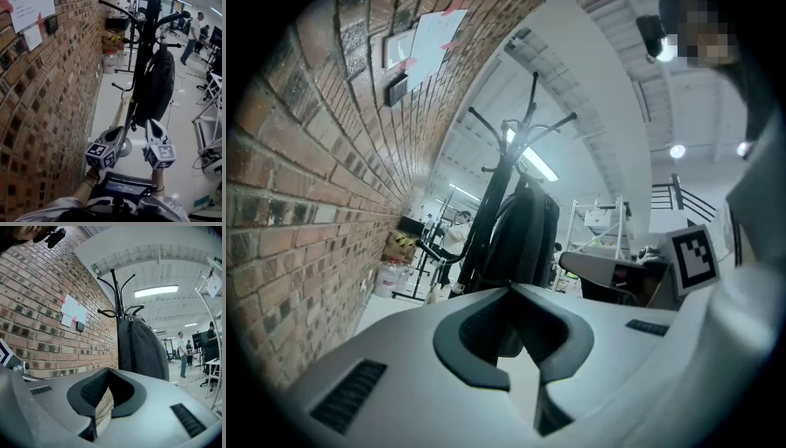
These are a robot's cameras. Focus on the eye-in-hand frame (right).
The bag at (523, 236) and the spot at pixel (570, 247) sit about 143.3 centimetres from each other.
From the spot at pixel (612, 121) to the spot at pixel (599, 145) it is 57.6 centimetres.
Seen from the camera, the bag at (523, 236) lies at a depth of 26.6 centimetres.
